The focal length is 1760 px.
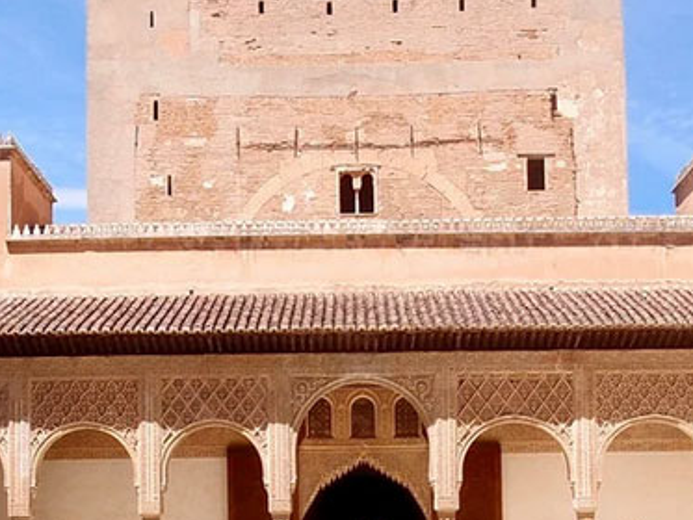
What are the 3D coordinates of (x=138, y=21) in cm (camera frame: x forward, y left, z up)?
(3140, 368, 422)

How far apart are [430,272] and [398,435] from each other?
273 centimetres

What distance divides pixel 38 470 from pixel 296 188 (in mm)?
8108

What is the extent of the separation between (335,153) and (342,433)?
746 cm

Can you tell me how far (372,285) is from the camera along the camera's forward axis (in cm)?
2574

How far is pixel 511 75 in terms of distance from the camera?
1213 inches

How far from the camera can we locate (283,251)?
25857 mm

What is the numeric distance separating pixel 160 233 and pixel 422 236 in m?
3.85

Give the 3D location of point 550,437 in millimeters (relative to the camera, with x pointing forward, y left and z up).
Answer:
(23590, -2756, -2391)

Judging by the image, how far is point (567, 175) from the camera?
3035 centimetres

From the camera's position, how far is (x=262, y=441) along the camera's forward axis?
2233 centimetres

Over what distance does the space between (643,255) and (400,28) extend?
7506 millimetres

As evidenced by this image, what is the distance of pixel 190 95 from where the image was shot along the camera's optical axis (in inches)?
1221

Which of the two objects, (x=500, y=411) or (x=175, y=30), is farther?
(x=175, y=30)

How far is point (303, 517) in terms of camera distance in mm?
24568

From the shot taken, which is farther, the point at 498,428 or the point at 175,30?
the point at 175,30

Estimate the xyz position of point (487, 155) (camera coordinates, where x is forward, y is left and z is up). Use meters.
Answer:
(30.30, -2.43, 1.80)

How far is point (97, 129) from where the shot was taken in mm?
31094

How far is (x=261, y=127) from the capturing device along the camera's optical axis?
3063 centimetres

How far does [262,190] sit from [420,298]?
7.32 meters
